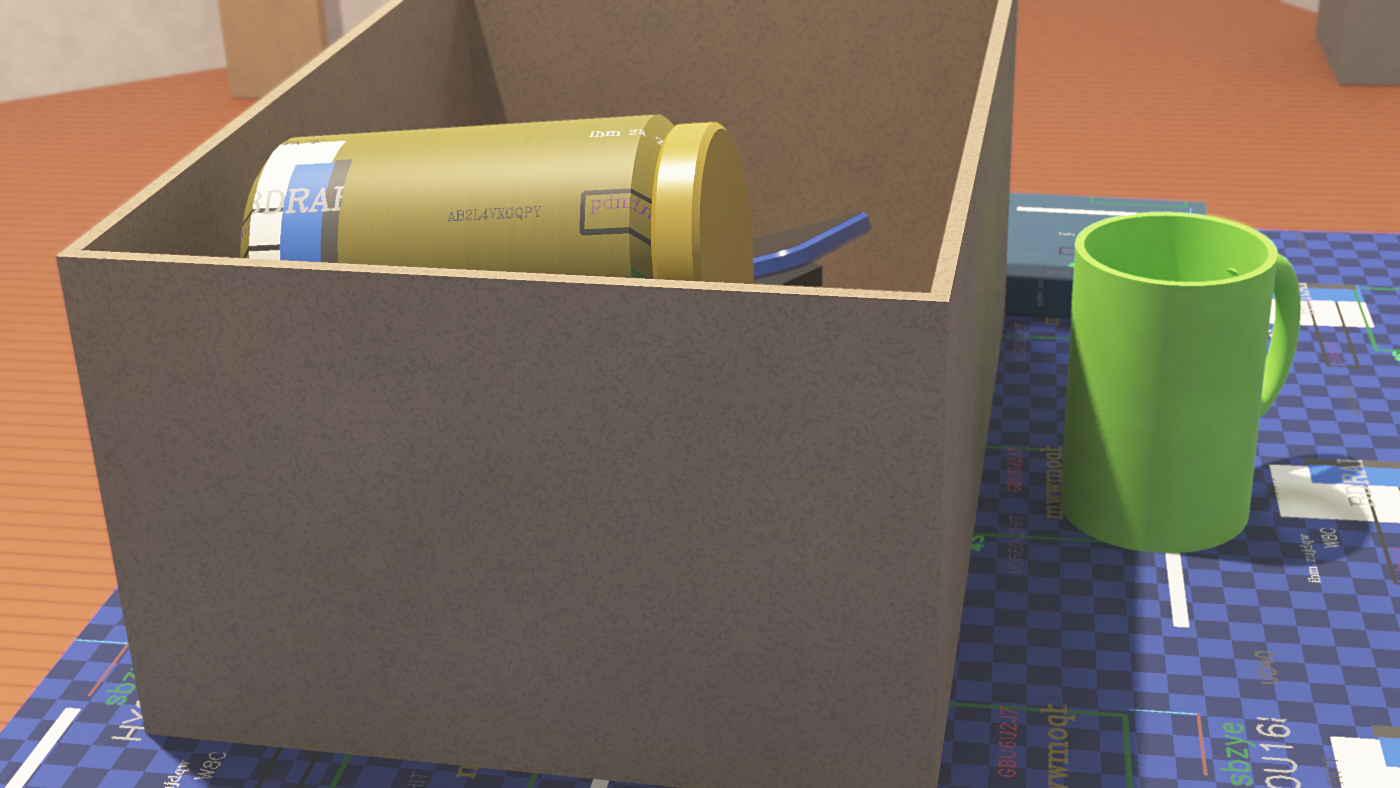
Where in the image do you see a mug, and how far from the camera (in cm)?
(1171, 377), 69.4 cm

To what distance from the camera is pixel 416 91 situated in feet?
2.772

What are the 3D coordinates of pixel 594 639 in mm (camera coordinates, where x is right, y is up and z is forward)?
(-32, -75, 588)

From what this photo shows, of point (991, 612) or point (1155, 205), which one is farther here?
point (1155, 205)

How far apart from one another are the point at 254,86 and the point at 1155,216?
3090 millimetres

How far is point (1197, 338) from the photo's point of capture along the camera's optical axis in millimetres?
686

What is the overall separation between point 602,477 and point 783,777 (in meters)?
0.114

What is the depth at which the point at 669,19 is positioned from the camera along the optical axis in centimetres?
88.8

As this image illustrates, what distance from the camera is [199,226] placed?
64.5 centimetres

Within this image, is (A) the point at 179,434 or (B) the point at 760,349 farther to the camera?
(A) the point at 179,434

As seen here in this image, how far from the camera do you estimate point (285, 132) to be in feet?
2.328

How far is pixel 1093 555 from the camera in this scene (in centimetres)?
72.5

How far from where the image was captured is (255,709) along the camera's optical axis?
62.6 centimetres

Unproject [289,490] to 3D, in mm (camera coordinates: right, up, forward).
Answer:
(-124, -29, 586)

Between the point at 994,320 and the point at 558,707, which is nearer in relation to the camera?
the point at 558,707

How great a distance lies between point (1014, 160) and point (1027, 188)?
0.135m

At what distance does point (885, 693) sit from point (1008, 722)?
75 mm

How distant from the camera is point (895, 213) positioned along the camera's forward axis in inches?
35.74
